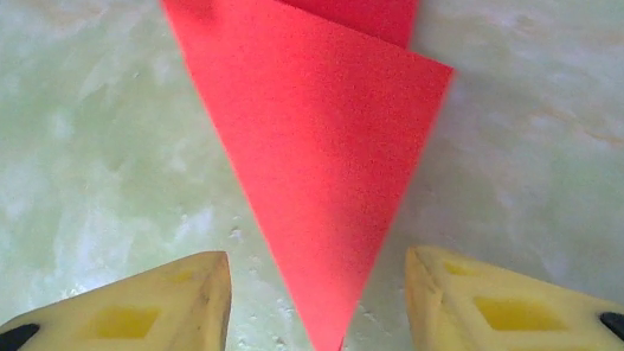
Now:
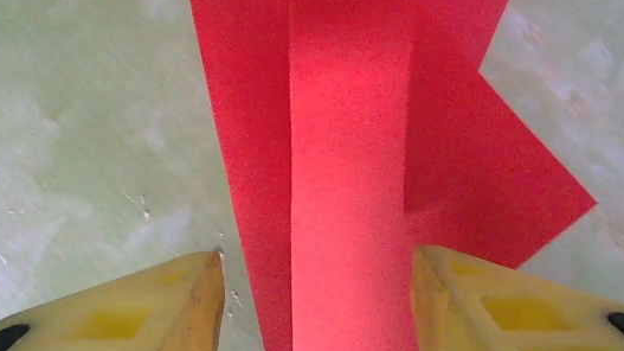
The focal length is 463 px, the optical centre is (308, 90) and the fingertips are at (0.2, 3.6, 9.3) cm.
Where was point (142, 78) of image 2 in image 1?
[164, 127]
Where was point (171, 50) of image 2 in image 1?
[179, 101]
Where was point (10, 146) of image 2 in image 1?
[96, 195]
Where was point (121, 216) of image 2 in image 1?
[168, 222]
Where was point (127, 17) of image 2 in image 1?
[147, 90]
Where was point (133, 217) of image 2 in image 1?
[176, 221]
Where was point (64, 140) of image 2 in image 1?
[125, 182]
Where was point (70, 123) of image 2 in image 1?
[127, 171]
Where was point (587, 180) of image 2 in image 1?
[550, 90]
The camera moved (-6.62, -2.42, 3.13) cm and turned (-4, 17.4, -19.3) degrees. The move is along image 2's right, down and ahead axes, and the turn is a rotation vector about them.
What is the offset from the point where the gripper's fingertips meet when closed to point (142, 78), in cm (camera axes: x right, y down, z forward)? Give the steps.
In image 1: (164, 127)
Lens distortion: small
Without the rotation = (164, 127) rotated by (4, -17.4, 19.3) degrees = (-9, 14)
Shift in x = -9 - 142 = -151 px
Pixels from centre = -9 - 308 = -317 px
Depth = (focal length * move right - pixels from centre * move ahead) / shift = (463 * (-6.62) - (-317) * 3.13) / (-151) = (-3065.06 - (-992.21)) / (-151) = -2072.85 / (-151) = 13.7 cm
Right of the camera = (x - centre x) * depth / focal length = (142 - 308) * 13.7 / 463 = -4.9 cm
Down from the camera = (y - centre y) * depth / focal length = (78 - 90) * 13.7 / 463 = -0.4 cm
From the fingertips = (right, down, depth) - fingertips = (-4.9, -0.4, 13.7) - (0.2, 3.6, 9.3) = (-5.1, -4.0, 4.4) cm
Would closing now pinch that exact spot? no
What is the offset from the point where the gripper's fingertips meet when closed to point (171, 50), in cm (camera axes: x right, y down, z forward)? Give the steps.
In image 1: (179, 101)
Lens distortion: small
Without the rotation = (179, 101) rotated by (4, -17.4, 19.3) degrees = (20, -8)
Shift in x = 20 - 171 = -151 px
Pixels from centre = 20 - 308 = -288 px
Depth = (focal length * move right - pixels from centre * move ahead) / shift = (463 * (-6.62) - (-288) * 3.13) / (-151) = (-3065.06 - (-901.44)) / (-151) = -2163.62 / (-151) = 14.3 cm
Right of the camera = (x - centre x) * depth / focal length = (171 - 308) * 14.3 / 463 = -4.2 cm
Down from the camera = (y - centre y) * depth / focal length = (50 - 90) * 14.3 / 463 = -1.2 cm
From the fingertips = (right, down, depth) - fingertips = (-4.2, -1.2, 14.3) - (0.2, 3.6, 9.3) = (-4.4, -4.8, 5.0) cm
Would closing now pinch that exact spot? no
